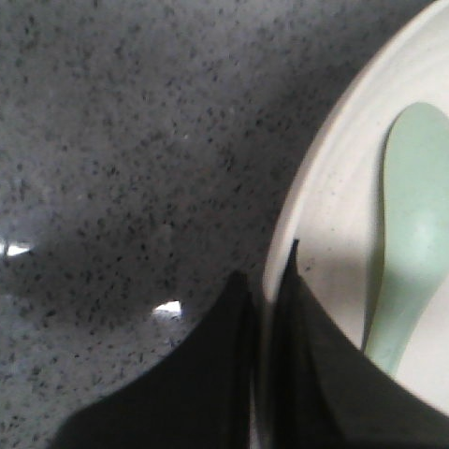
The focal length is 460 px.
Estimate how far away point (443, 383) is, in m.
0.194
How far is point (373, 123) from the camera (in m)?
0.168
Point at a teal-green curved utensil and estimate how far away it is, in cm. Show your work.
Pixel: (427, 177)
Edge pixels: (413, 329), (435, 108)
Apparent size = sqrt((435 - 413)^2 + (329 - 108)^2) = 222 px
Physical size: about 8.9 cm
Distance = focal length * physical size / apparent size = 460 * 8.9 / 222 = 18.4 cm
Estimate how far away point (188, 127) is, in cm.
17.2
